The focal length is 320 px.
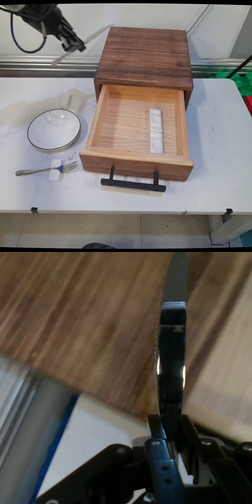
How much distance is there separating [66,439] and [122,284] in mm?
256

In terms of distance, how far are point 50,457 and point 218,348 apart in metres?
0.447

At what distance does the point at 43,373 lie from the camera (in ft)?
1.468

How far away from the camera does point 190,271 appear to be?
1.333ft

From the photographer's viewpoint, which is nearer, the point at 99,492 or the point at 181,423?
the point at 99,492

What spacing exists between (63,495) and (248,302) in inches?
18.67

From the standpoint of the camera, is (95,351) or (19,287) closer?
(95,351)

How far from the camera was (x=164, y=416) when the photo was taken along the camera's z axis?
16.6 cm

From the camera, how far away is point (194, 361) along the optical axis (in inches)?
14.66

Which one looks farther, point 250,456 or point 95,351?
point 95,351

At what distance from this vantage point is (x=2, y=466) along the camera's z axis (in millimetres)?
591

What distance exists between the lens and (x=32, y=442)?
0.797 meters

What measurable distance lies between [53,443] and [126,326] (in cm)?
42.0

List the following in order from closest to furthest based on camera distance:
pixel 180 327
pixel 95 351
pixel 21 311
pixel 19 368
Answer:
1. pixel 180 327
2. pixel 95 351
3. pixel 21 311
4. pixel 19 368

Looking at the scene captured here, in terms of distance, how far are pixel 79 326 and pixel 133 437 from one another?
18.3 cm

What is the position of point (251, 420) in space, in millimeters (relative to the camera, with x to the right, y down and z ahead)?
(173, 59, 451)

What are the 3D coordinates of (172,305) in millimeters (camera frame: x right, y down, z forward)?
(22, -35, 154)

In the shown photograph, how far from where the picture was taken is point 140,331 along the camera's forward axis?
0.409 m

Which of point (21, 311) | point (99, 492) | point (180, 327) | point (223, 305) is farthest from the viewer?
point (21, 311)

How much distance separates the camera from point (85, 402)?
0.520 metres

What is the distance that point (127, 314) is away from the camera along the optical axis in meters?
0.422

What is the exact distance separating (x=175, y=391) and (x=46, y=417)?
0.683 metres

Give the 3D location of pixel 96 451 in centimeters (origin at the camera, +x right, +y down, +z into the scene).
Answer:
(-4.5, 11.4, 49.0)
